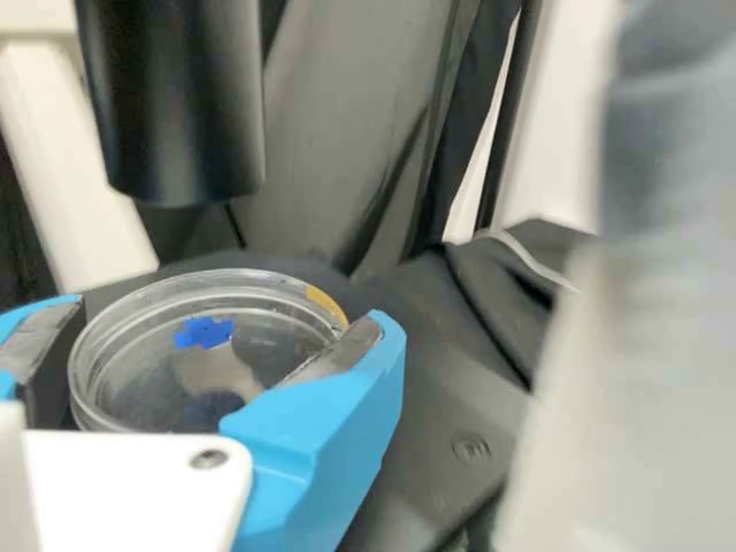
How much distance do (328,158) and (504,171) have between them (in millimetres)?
328

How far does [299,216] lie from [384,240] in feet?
0.690

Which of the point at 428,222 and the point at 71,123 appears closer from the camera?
the point at 71,123

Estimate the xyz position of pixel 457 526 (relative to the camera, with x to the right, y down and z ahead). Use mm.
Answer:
(24, 73, 146)

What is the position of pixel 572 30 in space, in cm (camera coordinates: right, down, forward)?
(30.8, -38.0, 78.4)

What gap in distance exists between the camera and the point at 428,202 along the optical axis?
1.034 metres

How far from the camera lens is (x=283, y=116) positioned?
772 mm

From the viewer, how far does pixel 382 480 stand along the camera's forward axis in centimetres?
15.6

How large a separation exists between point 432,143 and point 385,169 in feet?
0.368

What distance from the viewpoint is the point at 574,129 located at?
821 mm

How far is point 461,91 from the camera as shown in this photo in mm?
920

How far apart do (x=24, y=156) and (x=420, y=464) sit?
0.247 meters

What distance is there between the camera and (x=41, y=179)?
10.03 inches

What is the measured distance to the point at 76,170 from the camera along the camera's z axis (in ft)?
0.848

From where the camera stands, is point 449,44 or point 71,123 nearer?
point 71,123

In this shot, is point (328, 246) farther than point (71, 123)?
Yes

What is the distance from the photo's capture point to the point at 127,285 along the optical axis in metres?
0.233

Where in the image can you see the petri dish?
(151,301)
